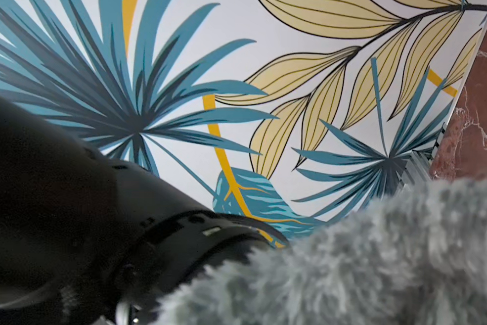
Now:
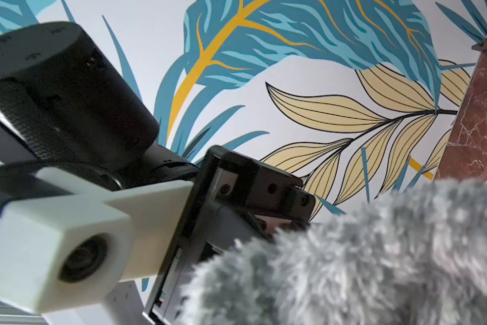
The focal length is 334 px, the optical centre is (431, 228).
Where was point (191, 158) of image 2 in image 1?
[162, 78]
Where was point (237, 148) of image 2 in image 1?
[218, 63]
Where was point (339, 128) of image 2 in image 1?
[343, 32]
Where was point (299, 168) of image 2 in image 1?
[297, 86]
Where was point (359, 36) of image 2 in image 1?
out of view
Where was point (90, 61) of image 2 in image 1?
moved
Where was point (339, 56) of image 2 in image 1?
out of view
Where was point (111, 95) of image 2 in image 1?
moved
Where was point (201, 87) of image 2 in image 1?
out of view
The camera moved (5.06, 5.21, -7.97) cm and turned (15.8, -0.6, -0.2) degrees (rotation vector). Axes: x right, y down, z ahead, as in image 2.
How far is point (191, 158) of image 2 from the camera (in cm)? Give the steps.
Same point in image 1: (162, 78)
Lens distortion: small, but non-square pixels can throw off triangulation
Depth ≈ 58.1 cm
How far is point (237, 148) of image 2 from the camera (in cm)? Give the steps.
Same point in image 1: (218, 63)
Lens distortion: small, but non-square pixels can throw off triangulation
Depth ≈ 60.4 cm
